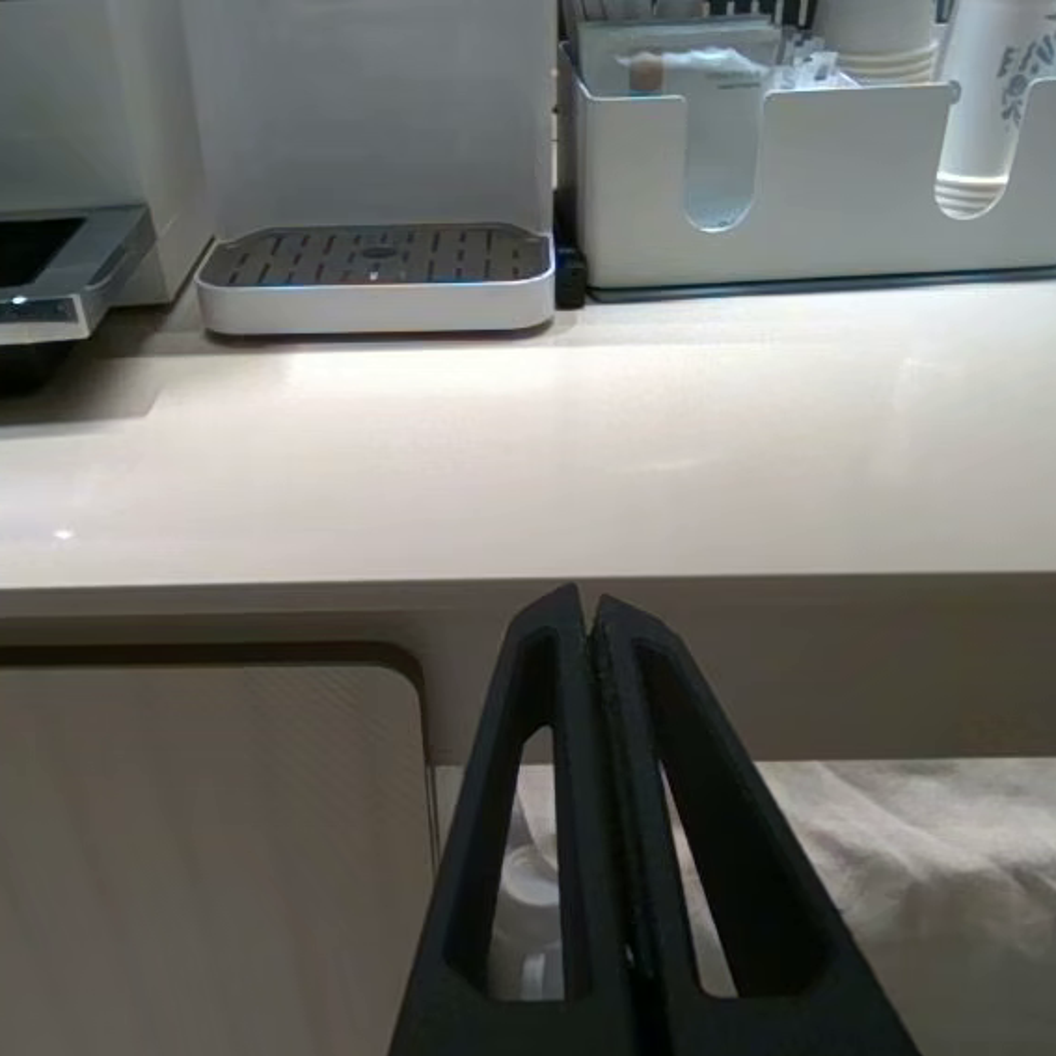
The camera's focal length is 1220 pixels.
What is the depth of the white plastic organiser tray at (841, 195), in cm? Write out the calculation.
Physical span ≈ 9.5 cm
Edge pixels: (839, 90), (843, 277)
Apparent span = √((843 - 839)² + (277 - 90)²) = 187 px
Depth = focal length × physical span / apparent span = 1220 × 9.5 / 187 = 62.0 cm
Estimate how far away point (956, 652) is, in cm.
47.7
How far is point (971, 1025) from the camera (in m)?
0.79
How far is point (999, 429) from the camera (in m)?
0.54
